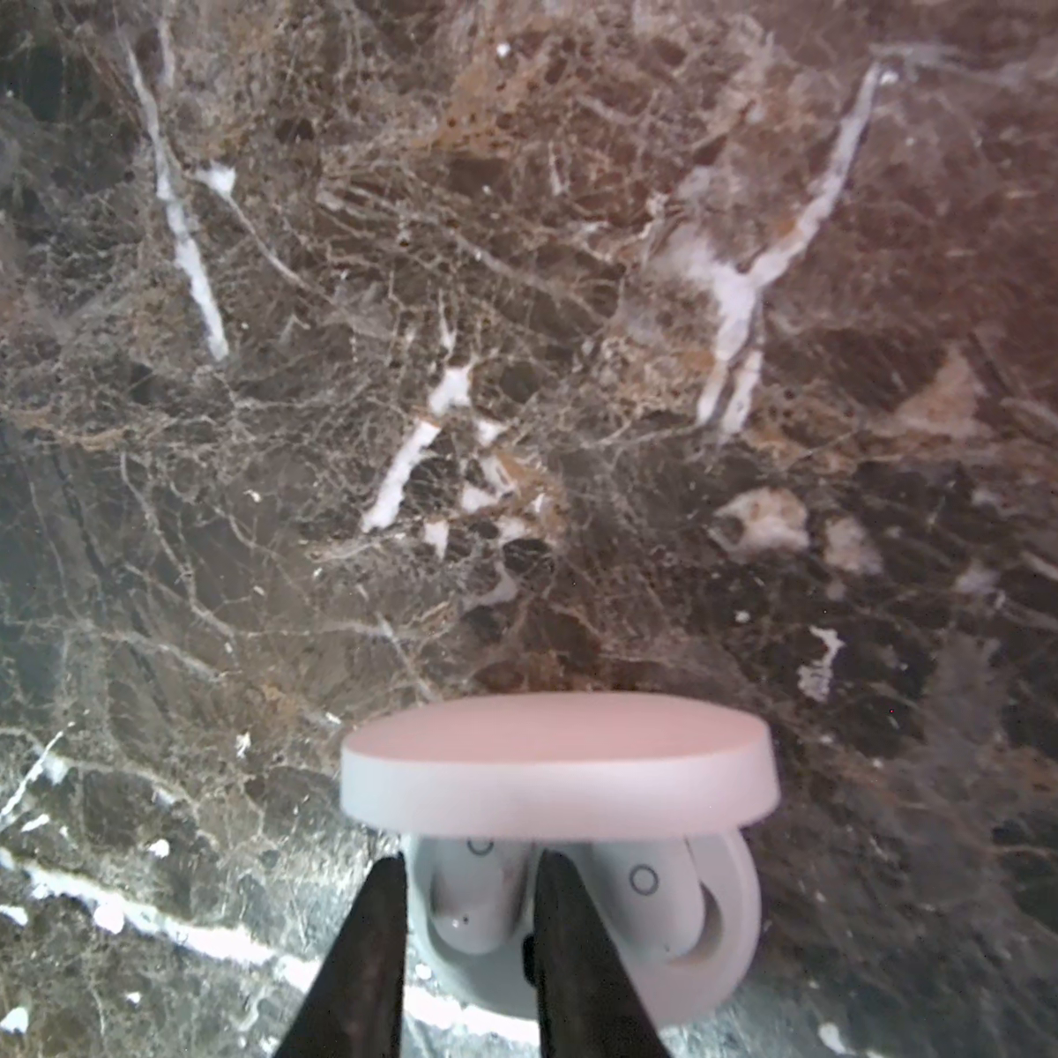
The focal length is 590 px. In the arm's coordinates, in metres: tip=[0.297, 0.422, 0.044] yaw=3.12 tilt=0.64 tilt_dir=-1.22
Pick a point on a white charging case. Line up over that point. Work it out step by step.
White charging case: pixel (729, 924)
Where the gripper would land: (458, 887)
Gap right in the picture ~ 0.041 m
Gap up in the picture ~ -0.004 m
Picture right, in the arm's axes = (cos(yaw), sin(yaw)) = (cos(3.12), sin(3.12)) = (-1.000, 0.022)
Picture up, in the arm's axes = (-sin(yaw), cos(yaw)) = (-0.022, -1.000)
Move = gap right * picture right + gap up * picture up = 0.041 * (-1.000, 0.022) + (-0.004) * (-0.022, -1.000) = (-0.041, 0.005) m
New position = tip + move = (0.297, 0.422) + (-0.041, 0.005) = (0.256, 0.427) m
Length of the move = sqrt((-0.041)**2 + 0.005**2) = 0.041 m
Already lined up (within 0.02 m)? 0.041 >= 0.02, so no
